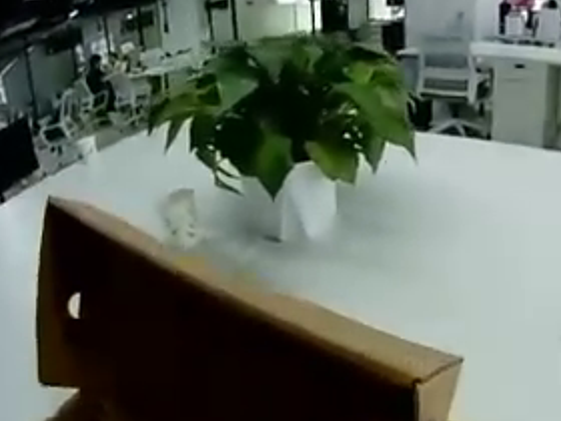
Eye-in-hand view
Depth reading at the surface at column 437, row 185? 74.4cm
Depth reading at the surface at column 285, row 97? 53.3cm
What's the z-distance of the surface at column 223, row 9 from the camera? 554.5cm
